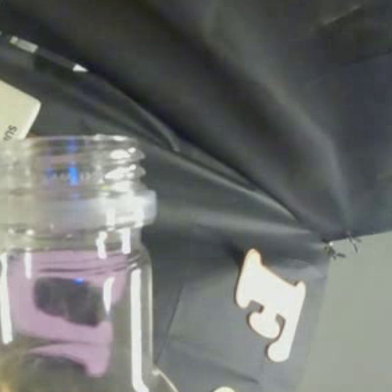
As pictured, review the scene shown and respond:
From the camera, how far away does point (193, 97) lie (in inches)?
42.32

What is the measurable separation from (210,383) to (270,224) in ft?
2.03

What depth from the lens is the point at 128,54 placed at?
0.95 meters

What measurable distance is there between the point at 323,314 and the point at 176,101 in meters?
1.08

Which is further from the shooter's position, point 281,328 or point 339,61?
point 281,328

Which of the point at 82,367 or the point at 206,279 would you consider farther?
the point at 206,279

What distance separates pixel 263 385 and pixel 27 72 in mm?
1215

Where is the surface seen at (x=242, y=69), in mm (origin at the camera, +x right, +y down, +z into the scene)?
(119, -329, 969)

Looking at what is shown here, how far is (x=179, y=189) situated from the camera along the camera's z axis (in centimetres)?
121.0

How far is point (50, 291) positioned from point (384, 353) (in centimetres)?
165.3

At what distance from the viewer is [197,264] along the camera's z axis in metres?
1.17

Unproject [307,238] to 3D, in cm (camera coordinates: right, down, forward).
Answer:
(41.9, 16.8, 159.9)

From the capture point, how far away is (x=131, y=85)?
105.6 centimetres

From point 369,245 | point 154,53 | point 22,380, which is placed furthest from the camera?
point 369,245

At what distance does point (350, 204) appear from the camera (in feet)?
4.62

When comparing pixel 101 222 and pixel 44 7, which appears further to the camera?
pixel 44 7

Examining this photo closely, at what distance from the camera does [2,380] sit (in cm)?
8.2

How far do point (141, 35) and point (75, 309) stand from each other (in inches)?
36.36

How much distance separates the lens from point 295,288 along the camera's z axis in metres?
1.47

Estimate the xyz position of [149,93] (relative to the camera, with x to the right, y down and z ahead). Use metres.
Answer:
(-0.106, -0.295, 1.080)

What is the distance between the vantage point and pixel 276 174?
1.33 m

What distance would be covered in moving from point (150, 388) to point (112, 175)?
5.7 cm

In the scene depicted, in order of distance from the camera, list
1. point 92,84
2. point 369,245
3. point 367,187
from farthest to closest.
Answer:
point 369,245 > point 367,187 > point 92,84
